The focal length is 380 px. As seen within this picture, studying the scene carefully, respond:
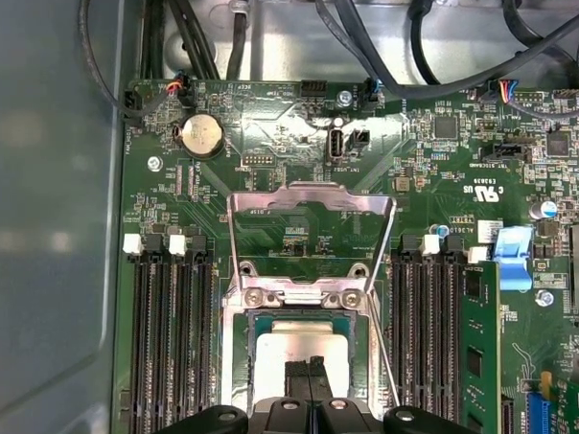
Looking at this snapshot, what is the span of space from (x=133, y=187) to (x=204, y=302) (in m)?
0.067

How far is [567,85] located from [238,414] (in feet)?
0.766

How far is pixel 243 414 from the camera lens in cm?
10.0

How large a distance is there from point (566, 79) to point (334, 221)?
0.151m

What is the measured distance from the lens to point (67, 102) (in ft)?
0.474

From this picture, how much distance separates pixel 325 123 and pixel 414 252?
7.7 cm

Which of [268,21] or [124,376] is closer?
[124,376]

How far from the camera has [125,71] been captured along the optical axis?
0.625ft

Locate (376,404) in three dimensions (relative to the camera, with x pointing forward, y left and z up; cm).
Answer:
(18.0, -4.1, -9.0)

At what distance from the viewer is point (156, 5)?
0.209 metres

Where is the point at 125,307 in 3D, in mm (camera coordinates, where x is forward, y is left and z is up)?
(180, 79, -43)

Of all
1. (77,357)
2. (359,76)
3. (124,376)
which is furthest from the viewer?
(359,76)

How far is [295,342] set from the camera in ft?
0.574

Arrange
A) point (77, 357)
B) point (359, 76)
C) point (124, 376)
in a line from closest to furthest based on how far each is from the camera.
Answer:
point (77, 357)
point (124, 376)
point (359, 76)

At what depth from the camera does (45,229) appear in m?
0.131

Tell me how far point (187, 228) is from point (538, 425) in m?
0.192

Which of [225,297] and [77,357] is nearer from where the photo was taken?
[77,357]

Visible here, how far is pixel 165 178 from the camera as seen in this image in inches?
7.42

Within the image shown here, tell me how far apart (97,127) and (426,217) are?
16.0cm

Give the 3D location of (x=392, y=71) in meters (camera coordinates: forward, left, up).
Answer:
(0.210, -0.057, 0.080)

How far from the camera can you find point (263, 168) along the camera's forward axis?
0.624 ft

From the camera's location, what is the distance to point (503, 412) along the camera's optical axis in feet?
0.571

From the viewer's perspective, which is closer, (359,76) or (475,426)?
(475,426)
